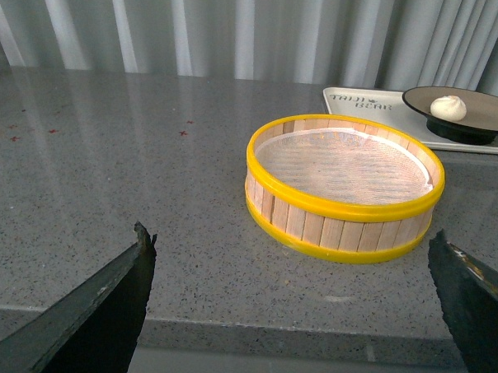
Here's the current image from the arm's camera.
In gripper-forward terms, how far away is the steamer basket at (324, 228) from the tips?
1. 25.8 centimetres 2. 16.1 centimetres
2

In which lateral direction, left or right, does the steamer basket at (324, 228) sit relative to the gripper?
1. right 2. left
1

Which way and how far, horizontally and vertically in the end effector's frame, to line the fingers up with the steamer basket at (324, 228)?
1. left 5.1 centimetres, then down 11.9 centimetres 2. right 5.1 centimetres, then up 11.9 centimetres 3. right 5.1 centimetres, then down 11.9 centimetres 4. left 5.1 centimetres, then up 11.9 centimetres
3

